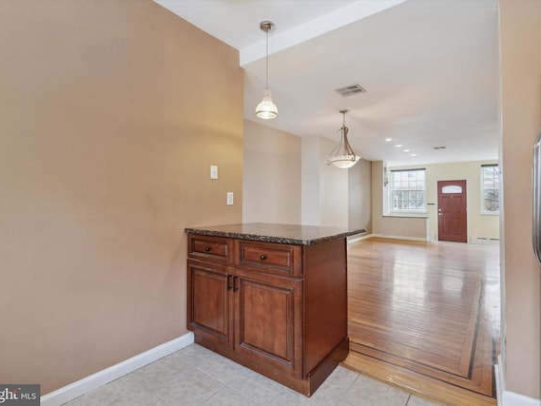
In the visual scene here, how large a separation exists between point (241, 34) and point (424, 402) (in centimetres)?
295

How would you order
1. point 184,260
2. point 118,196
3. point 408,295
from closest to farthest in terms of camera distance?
point 118,196
point 184,260
point 408,295

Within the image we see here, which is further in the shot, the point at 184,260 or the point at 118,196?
the point at 184,260

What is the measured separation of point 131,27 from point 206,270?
69.3 inches

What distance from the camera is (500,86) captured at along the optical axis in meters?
1.45

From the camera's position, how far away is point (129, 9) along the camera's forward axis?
6.16ft

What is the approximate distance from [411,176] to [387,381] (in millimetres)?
9423

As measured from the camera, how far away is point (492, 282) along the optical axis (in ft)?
12.6

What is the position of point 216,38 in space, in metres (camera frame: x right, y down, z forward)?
(-0.47, -1.45, 2.43)

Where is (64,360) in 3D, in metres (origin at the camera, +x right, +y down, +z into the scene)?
(-1.16, 0.89, 1.58)

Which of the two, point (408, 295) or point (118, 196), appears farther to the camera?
point (408, 295)

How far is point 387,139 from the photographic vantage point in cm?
577

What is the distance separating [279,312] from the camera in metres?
1.61

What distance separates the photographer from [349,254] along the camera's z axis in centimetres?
601

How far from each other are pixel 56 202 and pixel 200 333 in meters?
1.30

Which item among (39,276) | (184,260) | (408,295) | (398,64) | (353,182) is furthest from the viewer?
(353,182)

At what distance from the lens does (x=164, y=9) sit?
2.06 meters

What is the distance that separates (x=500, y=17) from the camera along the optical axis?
142 centimetres

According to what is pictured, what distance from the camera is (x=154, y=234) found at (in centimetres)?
199

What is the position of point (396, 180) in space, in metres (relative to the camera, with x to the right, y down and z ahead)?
(4.67, -0.84, 10.01)

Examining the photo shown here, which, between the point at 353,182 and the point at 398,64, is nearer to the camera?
the point at 398,64

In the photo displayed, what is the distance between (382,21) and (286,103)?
1.85 metres

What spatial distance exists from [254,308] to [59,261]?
115cm
